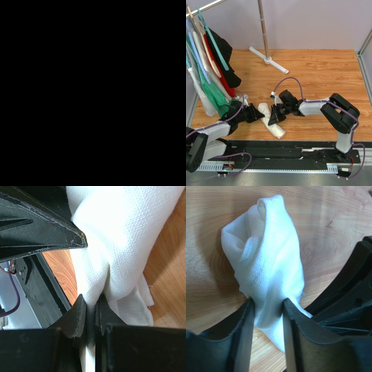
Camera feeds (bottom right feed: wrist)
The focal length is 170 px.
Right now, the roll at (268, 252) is 1.9 in from the gripper tips.
